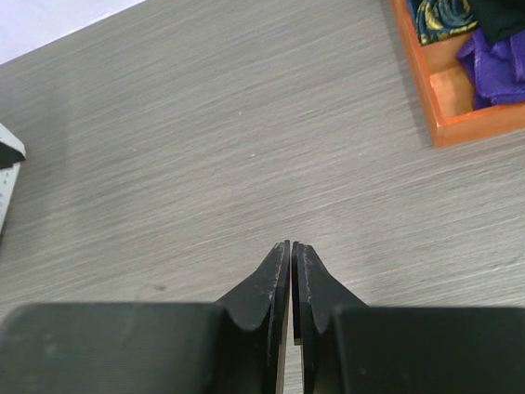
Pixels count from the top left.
Check whether the orange tray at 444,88 sits less than 54 cm away from the jaw tips. (Y/N)
=> Y
How much do the fingers need to go left or right to get in line with the cloth at 503,77, in centimeters?
=> Roughly 17.9 cm to the right.
How far ahead of your fingertips is the cloth at 503,77, counting only the way the gripper faces, in centimeters?
=> It's 20.9 cm.
